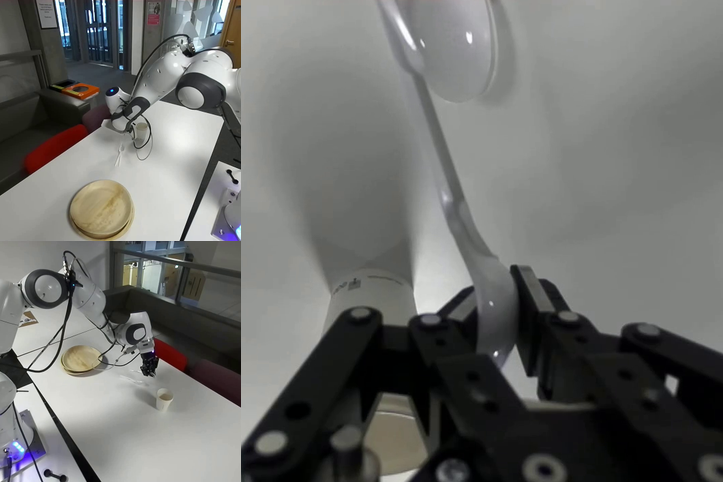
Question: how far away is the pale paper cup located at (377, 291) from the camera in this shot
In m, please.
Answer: 0.273 metres

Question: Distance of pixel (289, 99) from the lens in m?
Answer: 0.203 metres

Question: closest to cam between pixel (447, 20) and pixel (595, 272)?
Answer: pixel (447, 20)

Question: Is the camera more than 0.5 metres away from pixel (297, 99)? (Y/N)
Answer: N

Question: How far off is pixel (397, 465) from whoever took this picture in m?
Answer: 0.261 metres

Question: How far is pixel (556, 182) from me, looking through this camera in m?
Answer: 0.261 metres

